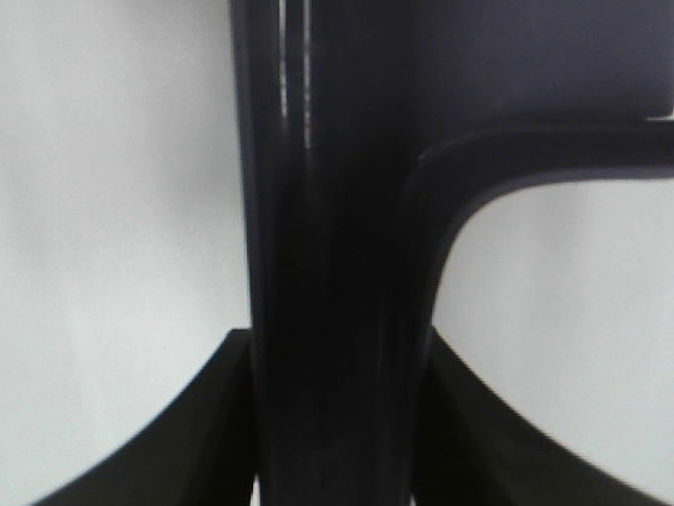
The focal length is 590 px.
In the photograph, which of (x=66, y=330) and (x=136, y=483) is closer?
(x=136, y=483)

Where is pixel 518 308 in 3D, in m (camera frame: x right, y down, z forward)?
(0.067, 0.020, 0.223)

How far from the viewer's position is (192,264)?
204 millimetres

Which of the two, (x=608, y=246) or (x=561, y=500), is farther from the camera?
(x=608, y=246)

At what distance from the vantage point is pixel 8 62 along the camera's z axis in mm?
171

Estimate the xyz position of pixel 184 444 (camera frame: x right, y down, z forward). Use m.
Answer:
(-0.020, 0.024, 0.078)

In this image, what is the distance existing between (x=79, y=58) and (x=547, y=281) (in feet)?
0.572

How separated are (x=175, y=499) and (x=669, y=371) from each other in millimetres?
235

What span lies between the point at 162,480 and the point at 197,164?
135 millimetres

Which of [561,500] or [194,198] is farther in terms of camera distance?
[194,198]

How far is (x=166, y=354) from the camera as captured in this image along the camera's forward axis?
0.709 ft

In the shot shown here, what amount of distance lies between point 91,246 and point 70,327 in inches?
1.25

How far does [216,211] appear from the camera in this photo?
0.649ft

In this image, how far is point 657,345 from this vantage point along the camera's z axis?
0.785 ft

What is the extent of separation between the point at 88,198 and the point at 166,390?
7.7 cm

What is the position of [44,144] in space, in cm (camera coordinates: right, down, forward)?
(-9.1, -3.4, 18.2)

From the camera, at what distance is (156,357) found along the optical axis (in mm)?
216

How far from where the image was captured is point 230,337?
4.42 inches

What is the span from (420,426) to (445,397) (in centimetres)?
1.7

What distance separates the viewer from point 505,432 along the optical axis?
3.22 inches

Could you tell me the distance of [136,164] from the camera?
0.188 metres
